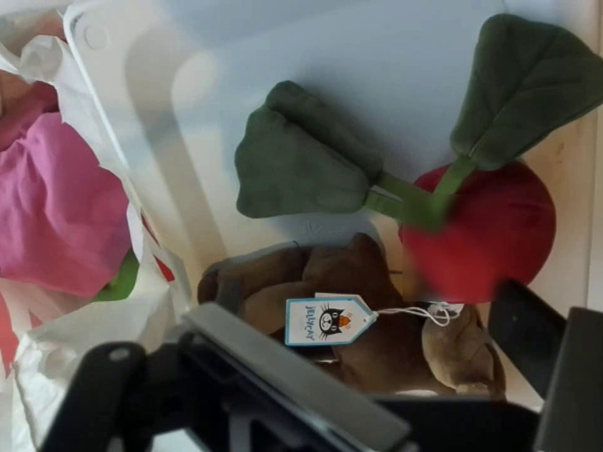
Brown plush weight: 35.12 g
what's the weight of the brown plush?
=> The brown plush weighs 35.12 g.
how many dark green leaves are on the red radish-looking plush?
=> There are three dark green leaves on it.
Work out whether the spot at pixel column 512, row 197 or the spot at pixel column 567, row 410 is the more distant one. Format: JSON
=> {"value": "spot at pixel column 512, row 197"}
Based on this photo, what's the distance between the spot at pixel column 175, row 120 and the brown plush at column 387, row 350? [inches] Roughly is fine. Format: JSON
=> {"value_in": 7}
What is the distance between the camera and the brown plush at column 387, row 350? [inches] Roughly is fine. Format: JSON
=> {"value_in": 11}
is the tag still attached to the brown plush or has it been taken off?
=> The tag is still attached by a white string.
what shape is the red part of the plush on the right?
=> Round, like a ball
